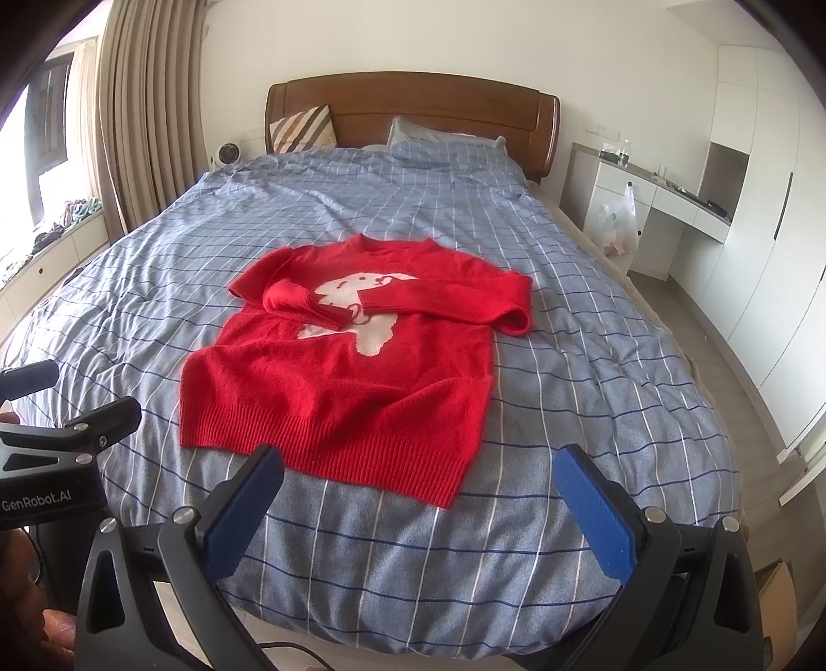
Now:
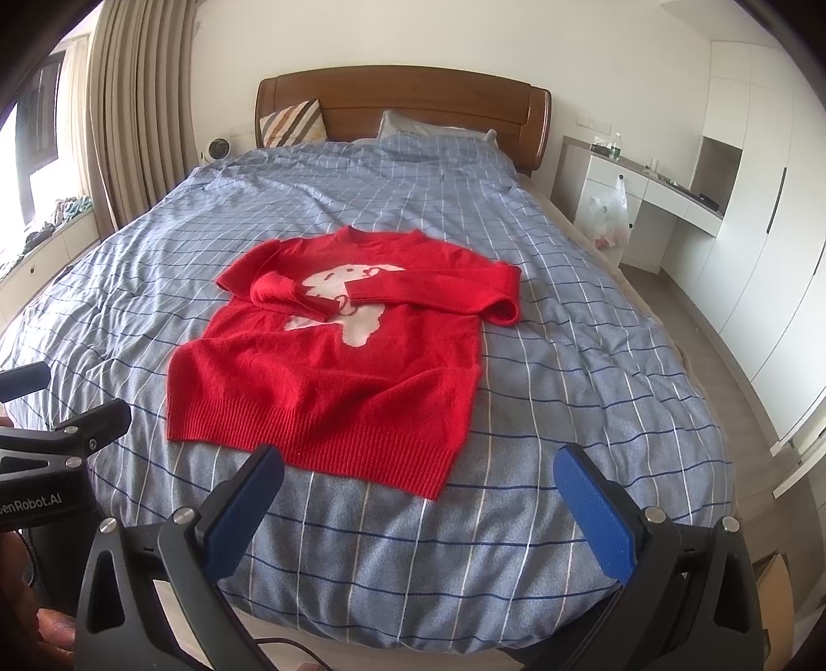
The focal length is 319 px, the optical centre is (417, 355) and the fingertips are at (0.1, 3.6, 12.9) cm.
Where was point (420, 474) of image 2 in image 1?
[433, 483]
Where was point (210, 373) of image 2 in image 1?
[223, 380]
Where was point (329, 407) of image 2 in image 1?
[344, 416]
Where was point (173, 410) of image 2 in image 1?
[186, 416]
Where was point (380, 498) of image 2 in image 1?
[394, 506]
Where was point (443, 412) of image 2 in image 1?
[457, 422]
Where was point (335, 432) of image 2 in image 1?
[349, 441]
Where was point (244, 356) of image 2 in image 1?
[258, 364]
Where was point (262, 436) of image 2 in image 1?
[276, 443]
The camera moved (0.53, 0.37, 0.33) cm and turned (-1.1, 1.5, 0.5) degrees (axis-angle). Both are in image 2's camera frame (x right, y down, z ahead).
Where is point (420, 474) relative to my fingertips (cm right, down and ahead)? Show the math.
In image 1: (433, 483)
Lens distortion: small
With the camera's turn undone = (433, 483) rotated by (1.1, -1.5, -0.5) degrees = (426, 476)
Parallax in x = 426 - 420 = 6 px, too small to triangulate
Estimated depth ≈ 23.8 cm
Right of the camera ≈ 0.2 cm
Down from the camera ≈ 9.4 cm
From the fingertips = (right, down, depth) - fingertips = (0.2, 9.4, 23.8) - (0.1, 3.6, 12.9) = (0.1, 5.8, 10.9) cm
Would the fingertips close on that exact spot? no
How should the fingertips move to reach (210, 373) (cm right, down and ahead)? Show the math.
In image 1: (223, 380)
Lens distortion: too large to triangulate
Estimated depth ≈ 26.6 cm
Right of the camera ≈ -20.4 cm
Down from the camera ≈ 1.8 cm
From the fingertips = (right, down, depth) - fingertips = (-20.4, 1.8, 26.6) - (0.1, 3.6, 12.9) = (-20.5, -1.8, 13.7) cm
Would the fingertips close on that exact spot? no
